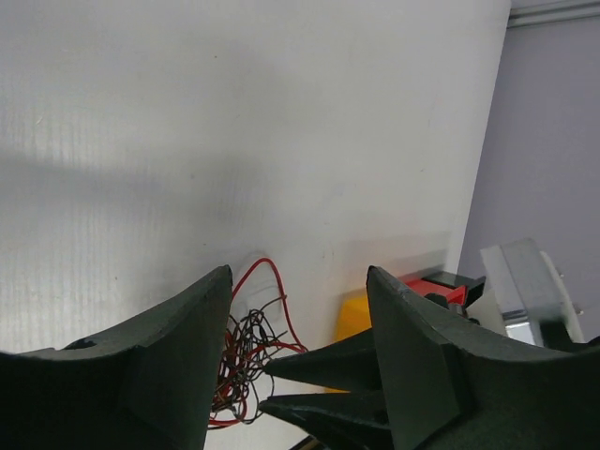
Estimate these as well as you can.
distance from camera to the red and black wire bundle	32.3 centimetres
